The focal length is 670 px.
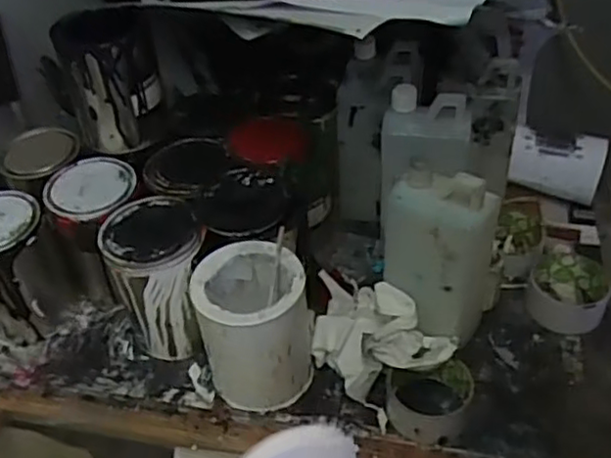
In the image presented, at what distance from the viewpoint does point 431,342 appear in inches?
27.49

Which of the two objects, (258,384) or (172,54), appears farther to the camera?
(172,54)

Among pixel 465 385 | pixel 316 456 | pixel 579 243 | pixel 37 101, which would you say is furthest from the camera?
pixel 37 101

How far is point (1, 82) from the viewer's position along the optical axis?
1.136 meters

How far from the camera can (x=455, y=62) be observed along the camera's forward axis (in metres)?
0.785

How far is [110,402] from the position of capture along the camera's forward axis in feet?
2.333

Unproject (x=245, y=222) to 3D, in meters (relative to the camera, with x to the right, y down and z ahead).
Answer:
(-0.064, -0.007, 0.712)

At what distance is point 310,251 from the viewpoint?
826mm

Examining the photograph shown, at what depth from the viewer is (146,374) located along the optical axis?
733mm

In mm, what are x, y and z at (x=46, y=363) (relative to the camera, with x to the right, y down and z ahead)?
(-295, 154, 753)

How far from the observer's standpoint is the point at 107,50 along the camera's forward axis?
699 mm

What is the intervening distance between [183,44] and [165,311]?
1.276 ft

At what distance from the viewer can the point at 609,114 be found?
0.959 meters

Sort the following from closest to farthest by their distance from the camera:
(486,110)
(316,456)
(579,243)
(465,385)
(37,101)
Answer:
(316,456)
(465,385)
(486,110)
(579,243)
(37,101)

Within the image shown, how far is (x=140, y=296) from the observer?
68.1cm

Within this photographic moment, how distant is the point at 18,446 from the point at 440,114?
61.6cm

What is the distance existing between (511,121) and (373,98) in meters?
0.155

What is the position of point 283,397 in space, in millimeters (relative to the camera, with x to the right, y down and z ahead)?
(-23, 174, 690)

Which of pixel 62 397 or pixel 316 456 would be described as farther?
pixel 62 397

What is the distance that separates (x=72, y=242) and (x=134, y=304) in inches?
4.45

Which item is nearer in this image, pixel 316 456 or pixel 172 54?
pixel 316 456

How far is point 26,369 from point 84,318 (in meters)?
0.088

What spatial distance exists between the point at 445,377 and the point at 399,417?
74 mm
